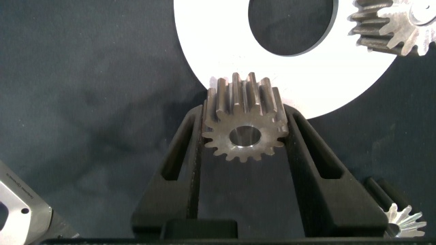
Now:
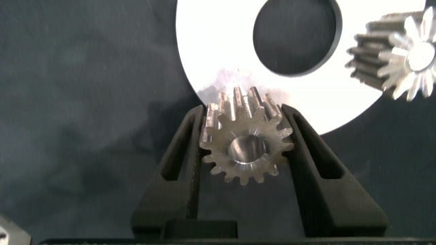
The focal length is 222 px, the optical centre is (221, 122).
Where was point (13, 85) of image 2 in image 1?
[35, 50]
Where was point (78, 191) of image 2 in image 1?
[92, 159]
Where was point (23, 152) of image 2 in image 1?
[43, 118]
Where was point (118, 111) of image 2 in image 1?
[129, 75]
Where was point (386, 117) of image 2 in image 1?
[403, 79]
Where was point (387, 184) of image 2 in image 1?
[406, 155]
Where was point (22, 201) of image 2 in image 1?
[41, 168]
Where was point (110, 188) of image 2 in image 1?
[121, 155]
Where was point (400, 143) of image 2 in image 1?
[419, 109]
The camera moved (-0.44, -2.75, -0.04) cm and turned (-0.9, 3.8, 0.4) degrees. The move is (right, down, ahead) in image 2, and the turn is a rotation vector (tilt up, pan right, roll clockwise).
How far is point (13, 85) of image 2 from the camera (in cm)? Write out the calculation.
Same point in image 1: (35, 50)
Lens distortion: small
Corrected for the turn = (35, 50) rotated by (0.9, -3.8, -0.4) degrees = (7, 43)
Disparity in y = 43 - 85 = -42 px
Pixels from centre = 43 - 122 = -79 px
Depth = (focal length · move down - pixels from centre · move ahead) / disparity = (222 · (-2.75) - (-79) · (-0.04)) / (-42) = (-610.5 - 3.16) / (-42) = -613.66 / (-42) = 14.6 cm
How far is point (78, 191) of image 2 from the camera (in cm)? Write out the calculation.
Same point in image 1: (92, 159)
Lens distortion: small
Corrected for the turn = (92, 159) rotated by (0.9, -3.8, -0.4) degrees = (72, 158)
Disparity in y = 158 - 191 = -33 px
Pixels from centre = 158 - 122 = 36 px
Depth = (focal length · move down - pixels from centre · move ahead) / disparity = (222 · (-2.75) - 36 · (-0.04)) / (-33) = (-610.5 - (-1.44)) / (-33) = -609.06 / (-33) = 18.5 cm
